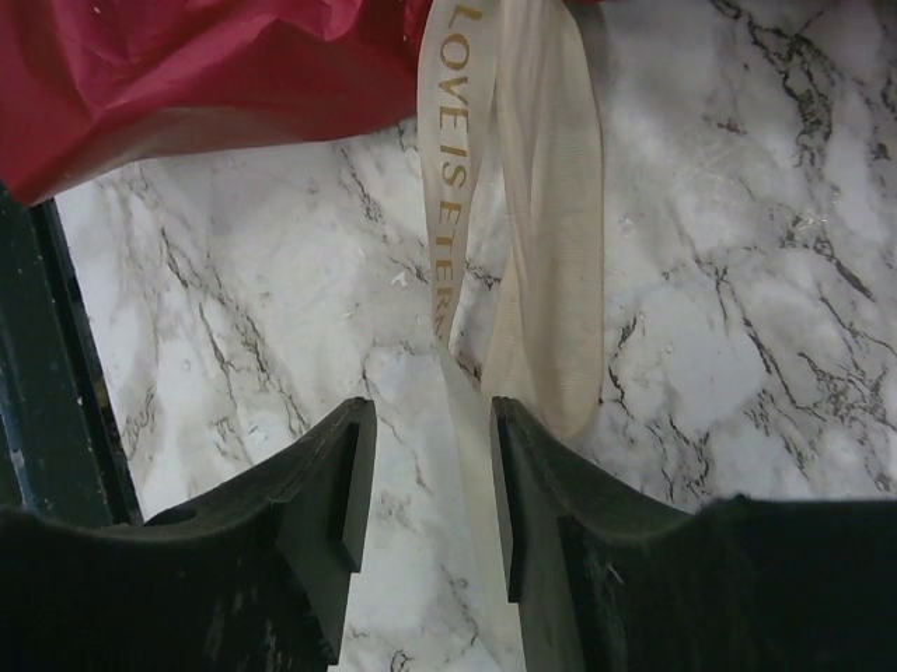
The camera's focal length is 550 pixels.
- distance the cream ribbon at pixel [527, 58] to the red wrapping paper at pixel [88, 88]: 4.7 inches.
